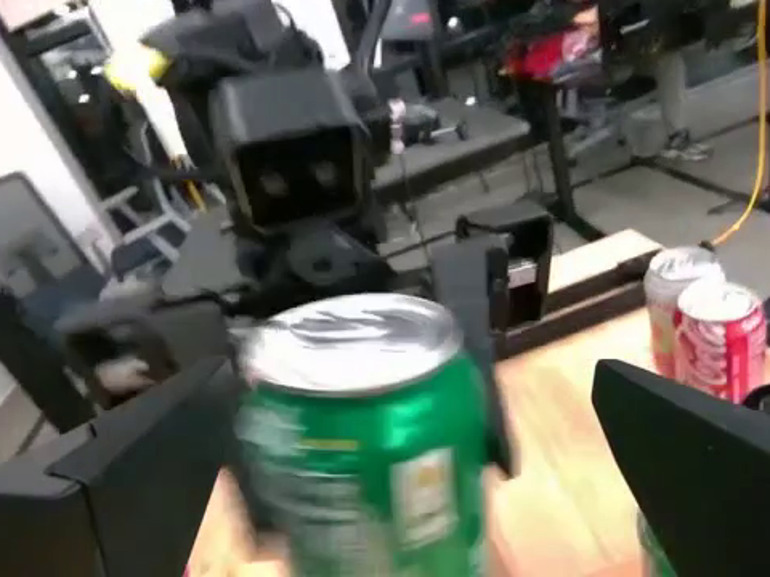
Q: If this photo were flipped left-to-right, on which side would the red can near (722,326) appear, left or right?
a) right
b) left
A: b
Q: Is it accurate to tell a viewer of this photo that the red can near (722,326) sits on the right side of the green can near (361,423)?
a) yes
b) no
A: a
Q: If something moved straight from the lens to each object at the same pace, which trip, to the green can near (361,423) or the red can near (722,326), would be quicker?
a) the green can
b) the red can
A: a
